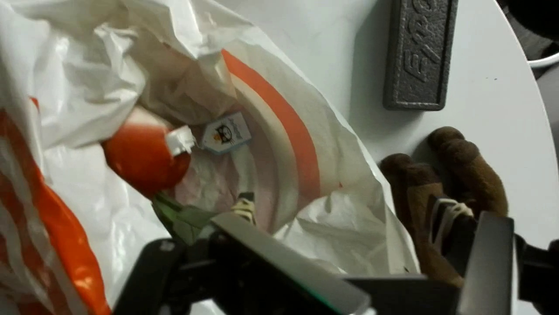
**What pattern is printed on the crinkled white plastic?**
Orange stripes

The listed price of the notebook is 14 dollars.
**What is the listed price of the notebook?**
The listed price of the notebook is 14 dollars.

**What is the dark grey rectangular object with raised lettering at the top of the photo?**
It appears to be a whiteboard eraser.

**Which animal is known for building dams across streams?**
The beaver

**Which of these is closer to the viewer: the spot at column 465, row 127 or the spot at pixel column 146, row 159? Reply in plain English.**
Should be the spot at pixel column 146, row 159.

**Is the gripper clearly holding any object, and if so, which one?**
No, the gripper does not clearly appear to be holding any object.

